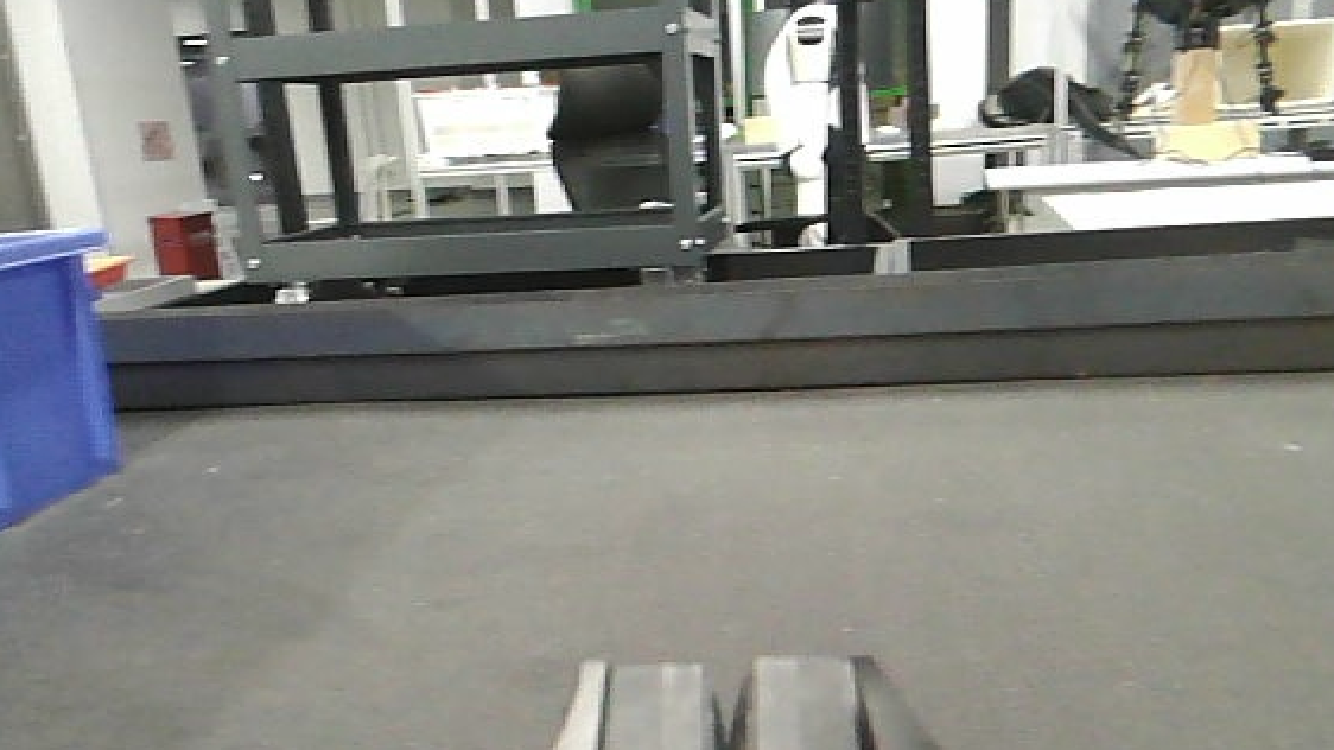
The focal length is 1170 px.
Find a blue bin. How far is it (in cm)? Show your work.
Position in the image: (36, 435)
Edge pixels: (36, 233), (36, 509)
Apparent span = 509 - 233 = 276 px
Physical span ~ 17.7 cm
Distance = focal length * physical span / apparent span = 1170 * 17.7 / 276 = 75.0 cm
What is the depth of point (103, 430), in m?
0.826
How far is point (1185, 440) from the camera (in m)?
0.724
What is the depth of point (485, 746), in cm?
45.6
